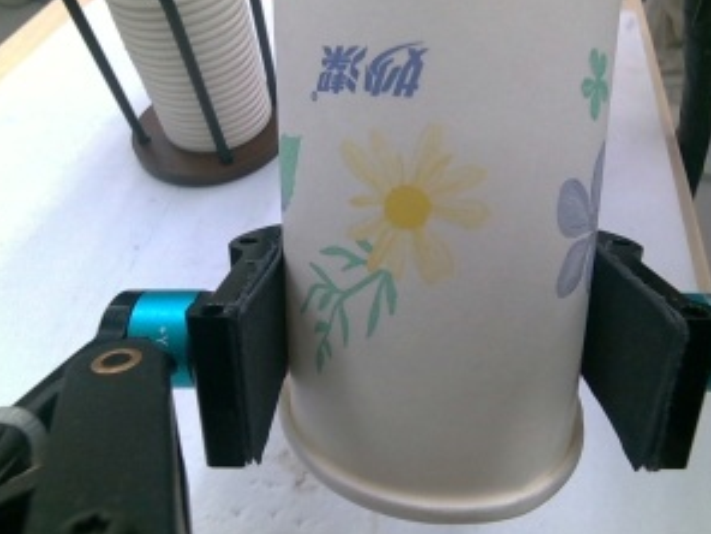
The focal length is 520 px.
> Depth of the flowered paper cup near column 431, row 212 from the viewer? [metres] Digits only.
0.075
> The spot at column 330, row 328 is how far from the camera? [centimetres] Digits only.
8.5
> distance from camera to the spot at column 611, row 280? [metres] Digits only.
0.085
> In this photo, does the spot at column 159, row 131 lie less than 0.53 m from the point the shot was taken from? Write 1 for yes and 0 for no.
1
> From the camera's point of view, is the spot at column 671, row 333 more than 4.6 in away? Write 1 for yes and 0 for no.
0
